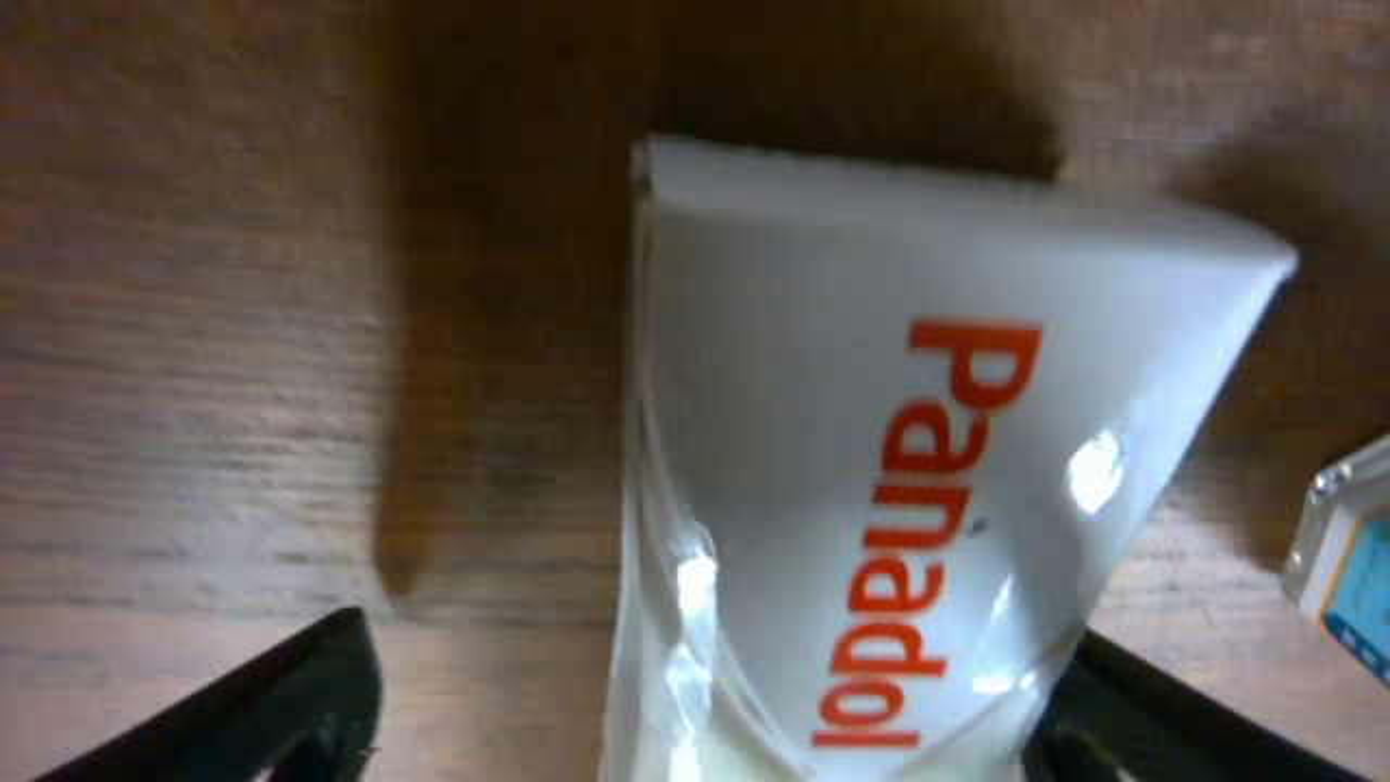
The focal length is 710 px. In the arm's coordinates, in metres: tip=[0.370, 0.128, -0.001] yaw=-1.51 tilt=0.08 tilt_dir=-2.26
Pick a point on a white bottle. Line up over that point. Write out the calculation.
White bottle: pixel (939, 344)
Where the gripper would land: (690, 642)
Error right in the image ≈ 0.018 m
Error up in the image ≈ 0.053 m
Image right, in the arm's axes = (cos(yaw), sin(yaw)) = (cos(-1.51), sin(-1.51)) = (0.061, -0.998)
Image up, in the arm's axes = (-sin(yaw), cos(yaw)) = (0.998, 0.061)
Move = error right * image right + error up * image up = 0.018 * (0.061, -0.998) + 0.053 * (0.998, 0.061) = (0.054, -0.015) m
Target = tip + move = (0.370, 0.128) + (0.054, -0.015) = (0.424, 0.113) m
Distance to move = sqrt(0.054^2 + (-0.015)^2) = 0.056 m
Lined up to begin with (within 0.02 m)? 0.056 >= 0.02, so no
